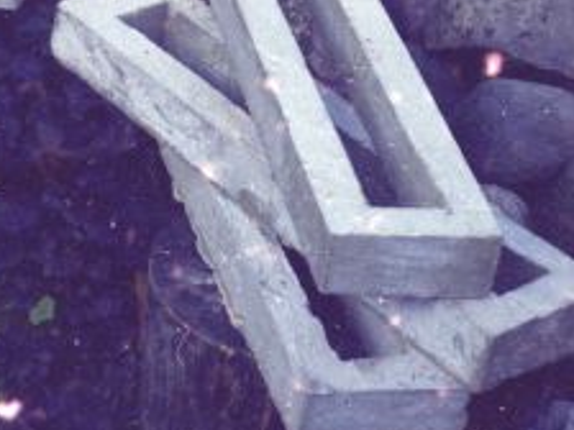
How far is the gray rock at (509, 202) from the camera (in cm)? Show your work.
Opposite edges: (483, 186), (529, 219)
Real size ≈ 12.1 cm
Apparent size = sqrt((529 - 483)^2 + (219 - 186)^2) = 57 px
Focal length ≈ 1660 px
Distance from the camera = focal length * real size / apparent size = 1660 * 12.1 / 57 = 352.4 cm
